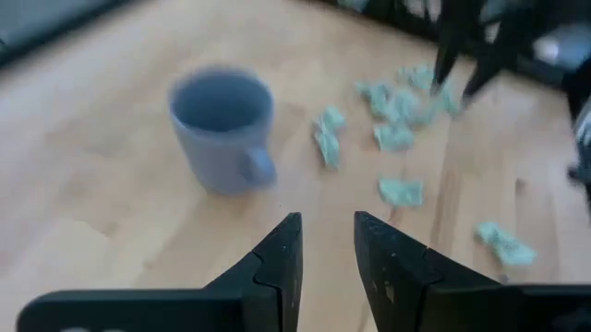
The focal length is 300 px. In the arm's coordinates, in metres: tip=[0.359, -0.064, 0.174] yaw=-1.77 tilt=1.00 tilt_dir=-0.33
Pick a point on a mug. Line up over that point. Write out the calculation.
Mug: at (223, 100)
Where the gripper would land: (269, 315)
Error right in the picture ≈ -0.064 m
Error up in the picture ≈ 0.179 m
Picture right, in the arm's axes = (cos(yaw), sin(yaw)) = (cos(-1.77), sin(-1.77)) = (-0.198, -0.980)
Picture up, in the arm's axes = (-sin(yaw), cos(yaw)) = (0.980, -0.198)
Move = error right × picture right + error up × picture up = -0.064 × (-0.198, -0.980) + 0.179 × (0.980, -0.198) = (0.188, 0.027) m
Goal = tip + move = (0.359, -0.064) + (0.188, 0.027) = (0.547, -0.037) m
Length of the move = √(0.188² + 0.027²) = 0.190 m
Lined up before the move (within 0.02 m)? 0.190 ≥ 0.02, so no
